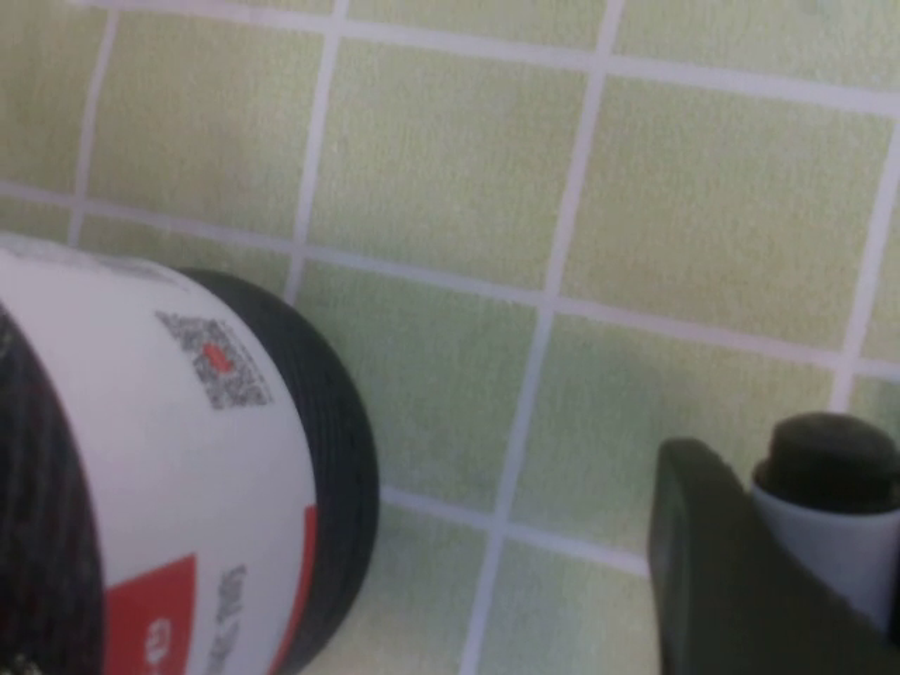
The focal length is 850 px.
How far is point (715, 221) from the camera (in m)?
0.146
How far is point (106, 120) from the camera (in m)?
0.179
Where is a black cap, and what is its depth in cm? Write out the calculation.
Pixel: (833, 463)
Edge pixels: (826, 414), (826, 511)
Apparent size = 511 - 414 = 97 px
Physical size: about 1.2 cm
Distance = focal length * physical size / apparent size = 850 * 1.2 / 97 = 10.5 cm
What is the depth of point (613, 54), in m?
0.151
